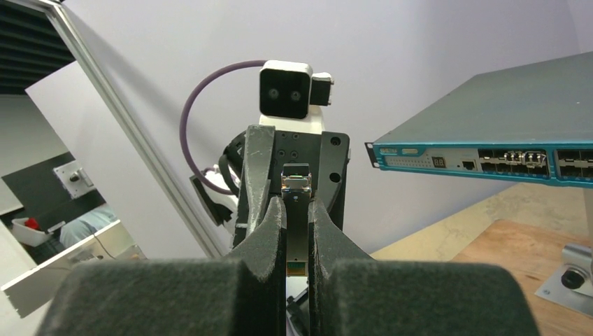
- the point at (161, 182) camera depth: 80.7 centimetres.
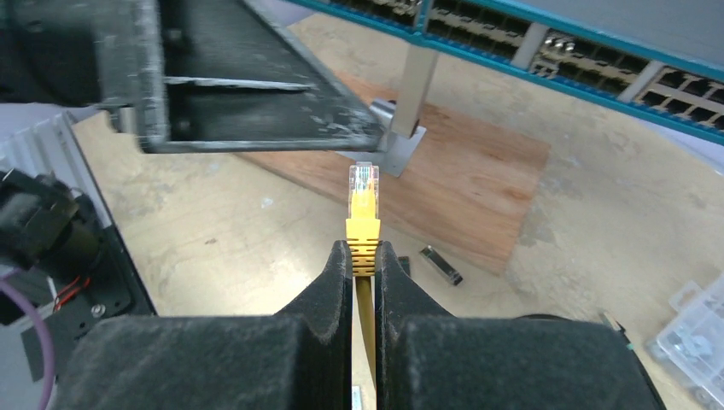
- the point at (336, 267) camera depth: 11.9 centimetres.
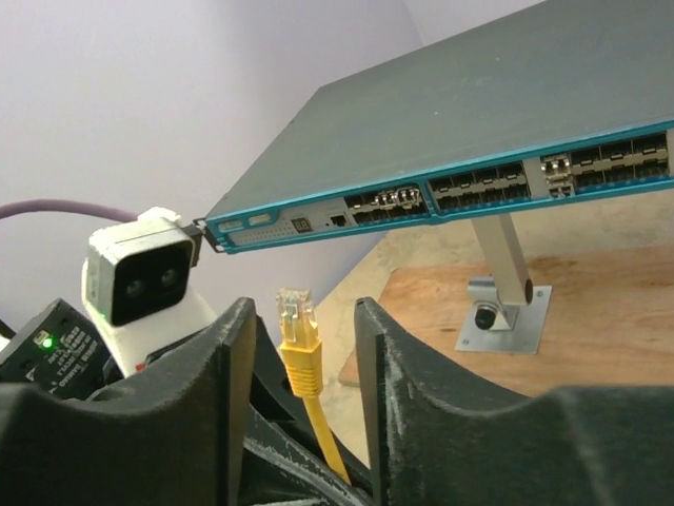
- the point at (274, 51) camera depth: 74.1 centimetres.
